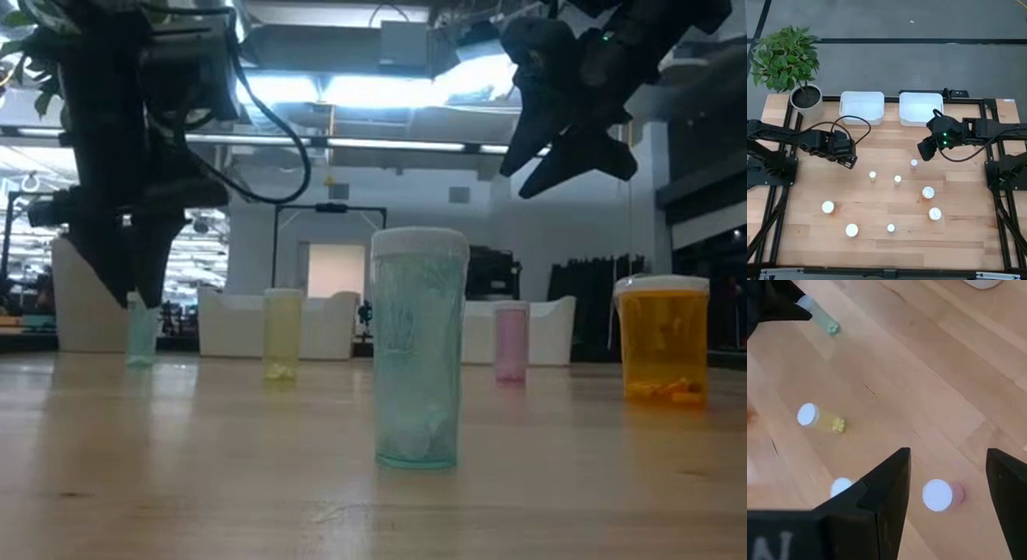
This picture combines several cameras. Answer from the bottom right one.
Input: how far is the pink bottle at (941, 495) away from the gripper tips
(Unit: inches)
Output: 4.3
